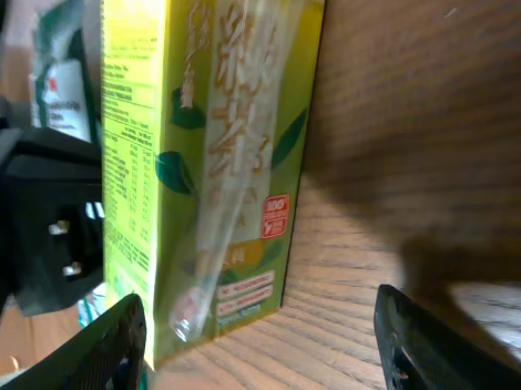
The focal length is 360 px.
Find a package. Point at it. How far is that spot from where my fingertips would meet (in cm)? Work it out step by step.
Where the fingertips would meet: at (250, 321), depth ~ 9.5 cm
Package: at (208, 51), depth ~ 8.7 cm
Forward = object depth - fingertip depth = 8.7 - 9.5 = -0.8 cm
Right of the fingertips ~ -1.0 cm
Down from the fingertips ~ -6.8 cm
Total distance = sqrt(forward**2 + right**2 + down**2) = sqrt((-0.8)**2 + (-1.0)**2 + (-6.8)**2) = 6.9 cm
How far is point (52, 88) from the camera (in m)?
0.236
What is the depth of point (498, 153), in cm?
7.7
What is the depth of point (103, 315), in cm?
7.9
